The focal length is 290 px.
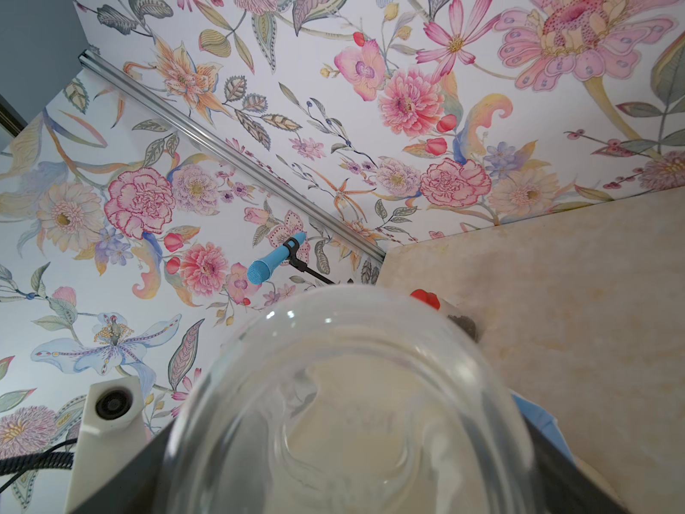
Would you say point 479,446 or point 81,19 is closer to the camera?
point 479,446

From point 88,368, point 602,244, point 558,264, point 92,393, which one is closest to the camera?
point 92,393

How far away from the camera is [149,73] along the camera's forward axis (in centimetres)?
68.1

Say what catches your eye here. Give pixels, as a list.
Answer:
- red-capped jar (424, 298)

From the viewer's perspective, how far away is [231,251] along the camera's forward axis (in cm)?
82.5

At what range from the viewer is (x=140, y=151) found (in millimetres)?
745

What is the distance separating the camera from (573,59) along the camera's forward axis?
320 mm

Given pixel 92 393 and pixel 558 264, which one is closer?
pixel 92 393

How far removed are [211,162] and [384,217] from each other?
0.52m

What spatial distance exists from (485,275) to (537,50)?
1.278ft

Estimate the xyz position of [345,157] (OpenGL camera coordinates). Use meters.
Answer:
(0.007, 0.214, -0.656)

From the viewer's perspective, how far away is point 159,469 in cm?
7.0

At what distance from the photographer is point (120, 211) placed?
0.71 m

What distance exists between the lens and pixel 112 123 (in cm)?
72.2

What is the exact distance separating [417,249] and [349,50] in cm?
54.7

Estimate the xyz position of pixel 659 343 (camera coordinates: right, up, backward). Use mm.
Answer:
(384, -98, -345)

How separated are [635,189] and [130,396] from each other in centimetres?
66.5

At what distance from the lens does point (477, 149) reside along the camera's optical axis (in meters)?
0.48
